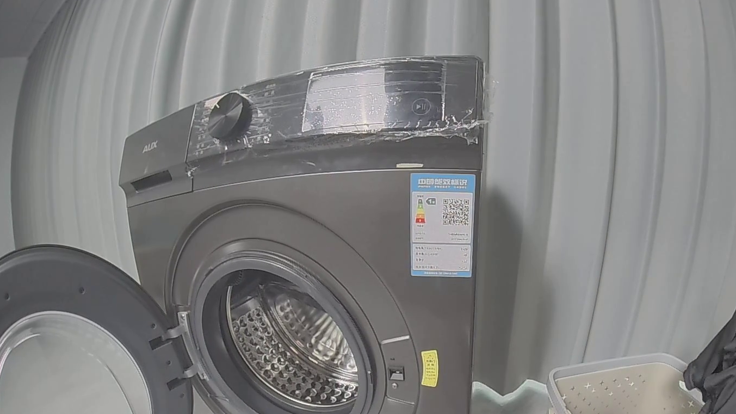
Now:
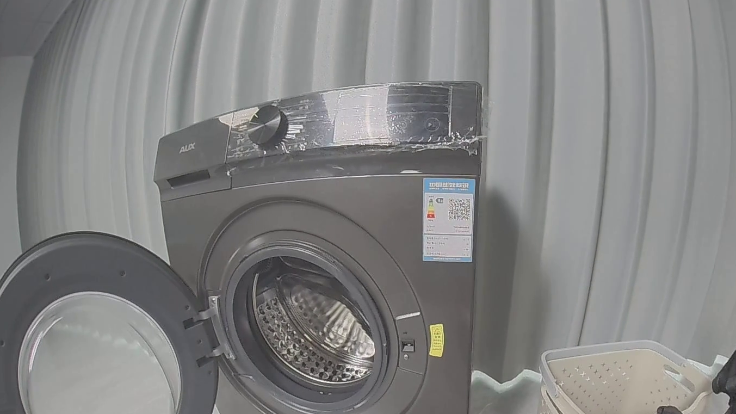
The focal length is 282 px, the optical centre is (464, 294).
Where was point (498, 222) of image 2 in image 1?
[499, 225]
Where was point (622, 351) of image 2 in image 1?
[634, 366]
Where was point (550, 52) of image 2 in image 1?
[555, 42]
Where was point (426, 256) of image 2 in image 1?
[416, 270]
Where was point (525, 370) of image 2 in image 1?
[528, 380]
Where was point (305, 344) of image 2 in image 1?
[291, 358]
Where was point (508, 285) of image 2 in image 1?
[510, 293]
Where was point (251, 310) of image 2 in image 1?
[225, 326]
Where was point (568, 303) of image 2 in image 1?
[574, 311]
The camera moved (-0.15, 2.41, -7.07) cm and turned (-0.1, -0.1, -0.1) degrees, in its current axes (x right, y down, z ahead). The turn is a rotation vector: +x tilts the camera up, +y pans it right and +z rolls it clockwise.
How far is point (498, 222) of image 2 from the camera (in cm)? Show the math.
In image 1: (499, 225)
Lens distortion: small
With the camera's turn undone = (499, 225) rotated by (0.1, 0.1, 0.1) degrees = (500, 225)
Shift in y = 225 − 222 = 3 px, too small to triangulate
Depth ≈ 92.8 cm
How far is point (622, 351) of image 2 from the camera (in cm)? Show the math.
In image 1: (634, 366)
Lens distortion: too large to triangulate
Depth ≈ 70.2 cm
